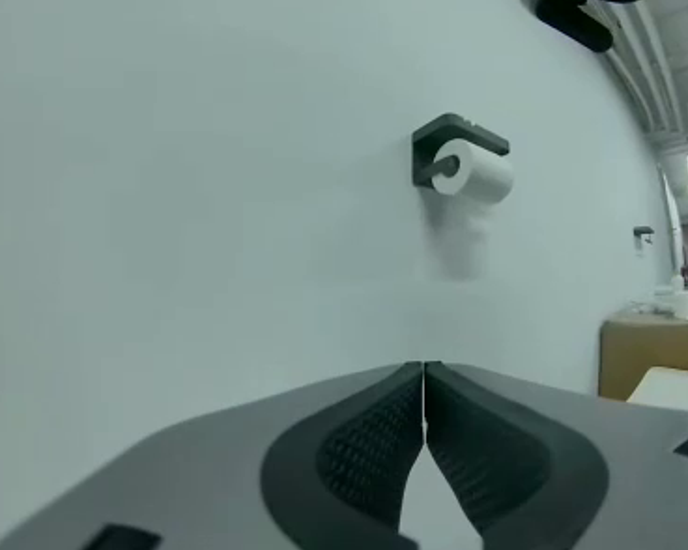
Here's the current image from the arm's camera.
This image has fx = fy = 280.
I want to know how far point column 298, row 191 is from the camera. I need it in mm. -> It's about 369 millimetres away.
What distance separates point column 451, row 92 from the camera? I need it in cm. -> Estimated at 48.7 centimetres.
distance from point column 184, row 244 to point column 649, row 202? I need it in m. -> I'd say 3.162 metres.
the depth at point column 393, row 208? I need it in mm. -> 429 millimetres or so.
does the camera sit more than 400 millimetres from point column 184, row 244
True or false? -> False.
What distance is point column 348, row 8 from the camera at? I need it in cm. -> It's about 38.7 centimetres away.
